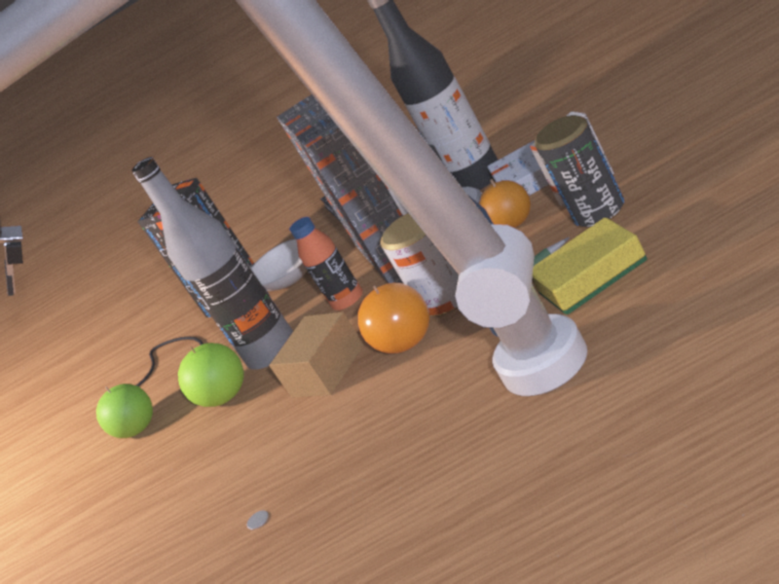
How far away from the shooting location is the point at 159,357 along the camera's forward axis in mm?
1756

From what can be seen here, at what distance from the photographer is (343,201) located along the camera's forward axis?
4.967ft

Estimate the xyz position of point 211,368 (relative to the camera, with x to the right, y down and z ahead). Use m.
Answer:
(-0.218, 0.094, 1.513)

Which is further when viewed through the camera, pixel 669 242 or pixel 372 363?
pixel 372 363

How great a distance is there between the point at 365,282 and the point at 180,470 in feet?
1.146

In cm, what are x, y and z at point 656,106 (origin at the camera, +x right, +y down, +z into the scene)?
(35.2, -24.4, 162.5)

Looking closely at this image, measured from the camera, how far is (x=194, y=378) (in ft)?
4.967

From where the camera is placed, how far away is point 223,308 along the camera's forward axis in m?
1.534

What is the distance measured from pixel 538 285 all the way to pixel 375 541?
14.00 inches

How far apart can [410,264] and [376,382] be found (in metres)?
0.142

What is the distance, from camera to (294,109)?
160.8 cm

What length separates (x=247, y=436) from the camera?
1466 mm

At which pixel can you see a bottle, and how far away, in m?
[325, 265], 1.570 m

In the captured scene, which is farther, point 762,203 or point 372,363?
point 372,363

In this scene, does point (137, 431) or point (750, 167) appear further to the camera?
point (137, 431)

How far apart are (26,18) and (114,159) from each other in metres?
1.587

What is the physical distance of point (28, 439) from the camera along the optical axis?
1752 millimetres

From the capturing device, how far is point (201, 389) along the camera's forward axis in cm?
151.5
